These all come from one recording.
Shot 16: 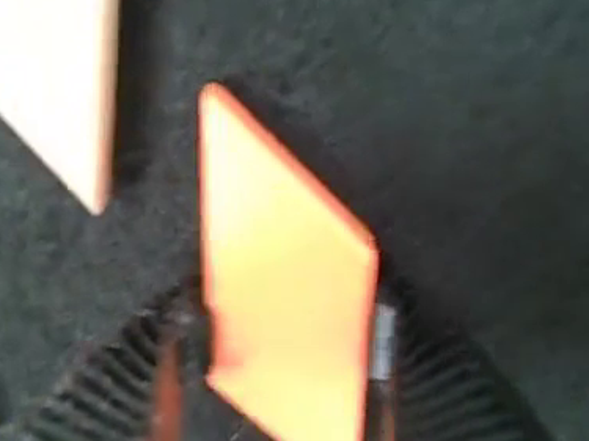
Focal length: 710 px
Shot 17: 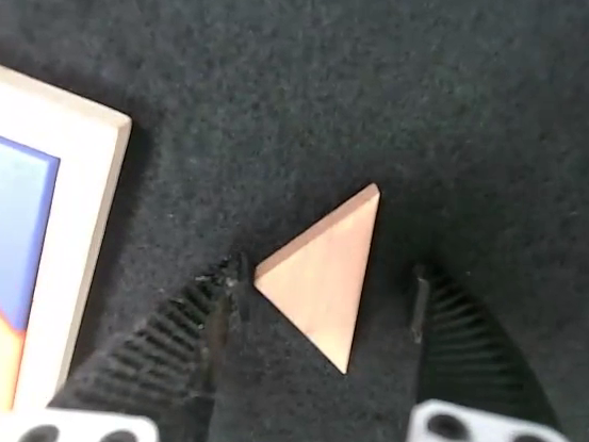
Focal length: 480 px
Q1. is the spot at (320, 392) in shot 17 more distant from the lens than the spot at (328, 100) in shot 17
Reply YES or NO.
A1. YES

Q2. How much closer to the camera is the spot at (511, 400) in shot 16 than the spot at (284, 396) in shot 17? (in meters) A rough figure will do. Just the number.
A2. 0.04

